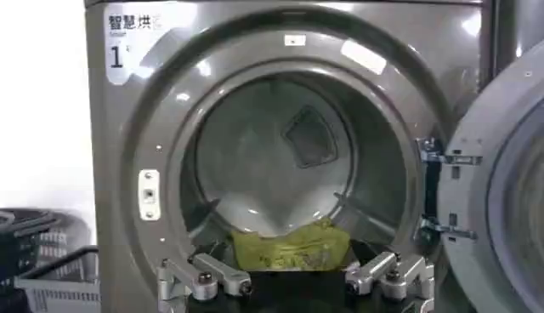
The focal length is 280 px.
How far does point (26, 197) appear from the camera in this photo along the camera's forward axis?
0.036 metres

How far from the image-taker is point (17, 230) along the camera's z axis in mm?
30

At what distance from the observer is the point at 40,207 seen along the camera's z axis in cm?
3.6

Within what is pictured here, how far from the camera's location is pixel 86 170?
36mm

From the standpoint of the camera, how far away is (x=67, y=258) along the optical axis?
0.110 feet

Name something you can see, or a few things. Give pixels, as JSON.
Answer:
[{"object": "dryer", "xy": [256, 42]}]

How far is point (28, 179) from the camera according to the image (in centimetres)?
3.6
